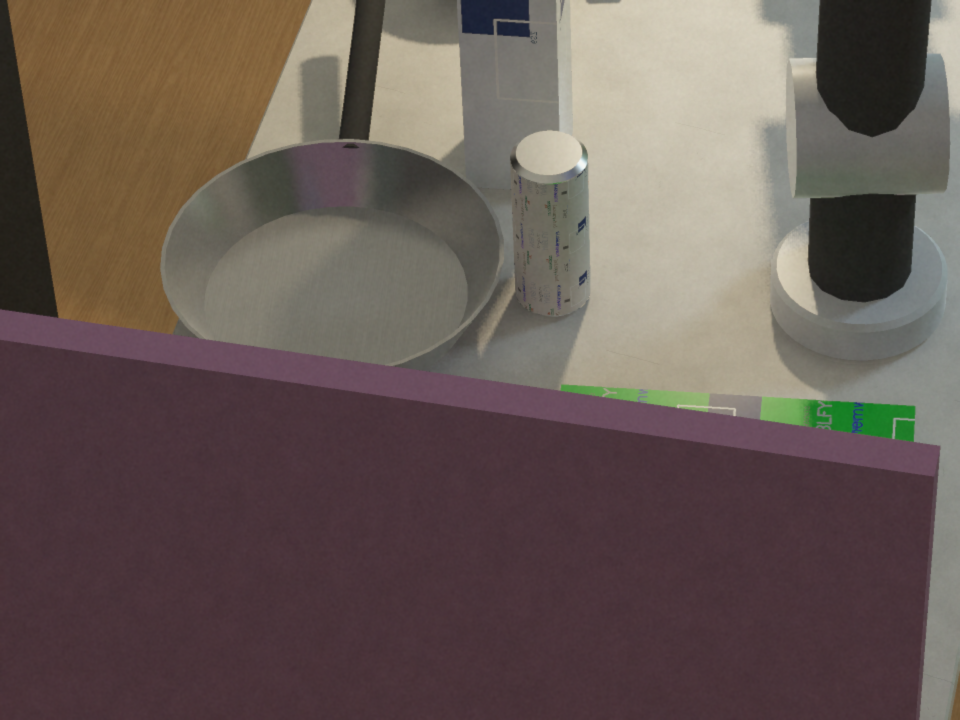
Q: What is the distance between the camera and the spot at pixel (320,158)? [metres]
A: I'd estimate 2.67m.
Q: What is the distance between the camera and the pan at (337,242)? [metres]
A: I'd estimate 2.65m.
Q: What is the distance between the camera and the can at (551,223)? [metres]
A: I'd estimate 2.53m.
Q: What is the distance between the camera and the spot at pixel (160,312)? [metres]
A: I'd estimate 3.83m.
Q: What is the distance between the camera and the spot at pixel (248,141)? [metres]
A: I'd estimate 4.01m.
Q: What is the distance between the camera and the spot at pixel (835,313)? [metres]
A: I'd estimate 2.54m.
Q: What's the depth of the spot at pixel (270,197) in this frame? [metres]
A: Its depth is about 2.67m.
